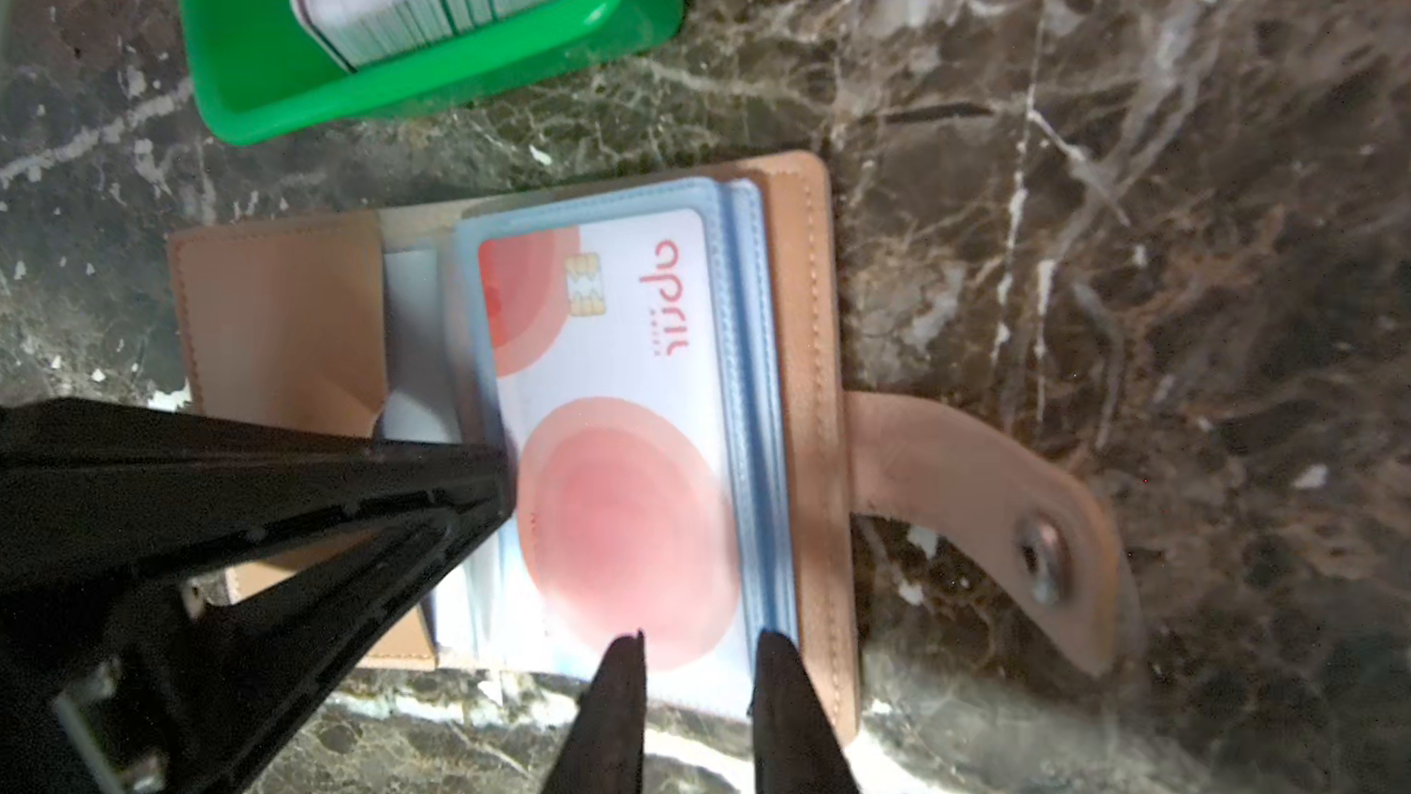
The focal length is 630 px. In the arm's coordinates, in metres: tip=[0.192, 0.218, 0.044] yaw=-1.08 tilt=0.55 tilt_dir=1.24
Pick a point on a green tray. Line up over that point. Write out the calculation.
Green tray: at (273, 86)
Where the gripper would land: (748, 584)
Gap right in the image: about -0.089 m
Gap up in the image: about 0.088 m
Image right, in the arm's axes = (cos(yaw), sin(yaw)) = (cos(-1.08), sin(-1.08)) = (0.471, -0.882)
Image up, in the arm's axes = (-sin(yaw), cos(yaw)) = (0.882, 0.471)
Move = gap right * image right + gap up * image up = -0.089 * (0.471, -0.882) + 0.088 * (0.882, 0.471) = (0.036, 0.120) m
New position = tip + move = (0.192, 0.218) + (0.036, 0.120) = (0.228, 0.338) m
Distance to move = sqrt(0.036^2 + 0.120^2) = 0.125 m
Lined up before moving (within 0.02 m)? 0.125 >= 0.02, so no
